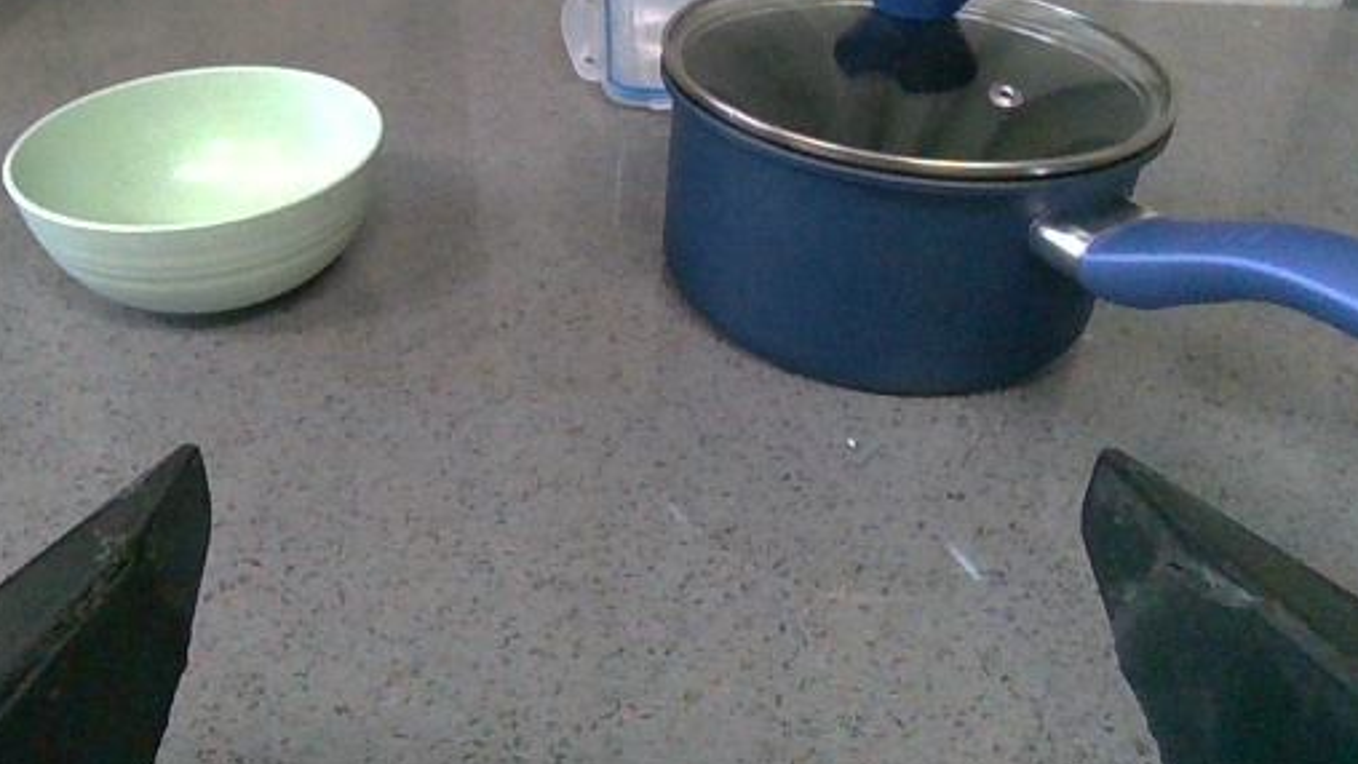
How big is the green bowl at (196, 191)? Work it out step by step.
Real span ≈ 12.0 cm
Edge pixels: (6, 189), (370, 189)
Span in the image = 370 - 6 = 364 px
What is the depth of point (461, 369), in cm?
35.7
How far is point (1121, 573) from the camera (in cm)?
9.4
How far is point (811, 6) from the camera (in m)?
0.39
